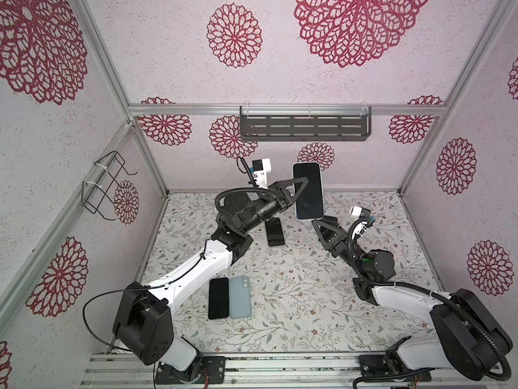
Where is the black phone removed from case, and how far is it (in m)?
(219, 288), 0.910 m
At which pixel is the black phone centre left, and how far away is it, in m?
(275, 234), 1.064 m
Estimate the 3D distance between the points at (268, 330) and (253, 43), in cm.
92.4
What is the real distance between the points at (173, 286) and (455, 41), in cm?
106.5
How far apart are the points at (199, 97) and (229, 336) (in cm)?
83.8
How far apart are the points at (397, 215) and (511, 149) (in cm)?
48.6
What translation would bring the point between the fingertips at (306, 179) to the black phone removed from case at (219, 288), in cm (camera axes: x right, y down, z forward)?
-28.1, 35.6, 26.0
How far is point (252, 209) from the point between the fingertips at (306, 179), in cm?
17.4
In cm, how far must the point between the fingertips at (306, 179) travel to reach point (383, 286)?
32.1
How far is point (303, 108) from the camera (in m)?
0.930
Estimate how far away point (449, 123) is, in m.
0.964
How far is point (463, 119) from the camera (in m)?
0.886
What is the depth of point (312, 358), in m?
0.789
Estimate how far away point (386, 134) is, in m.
1.057
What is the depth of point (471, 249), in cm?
87.0
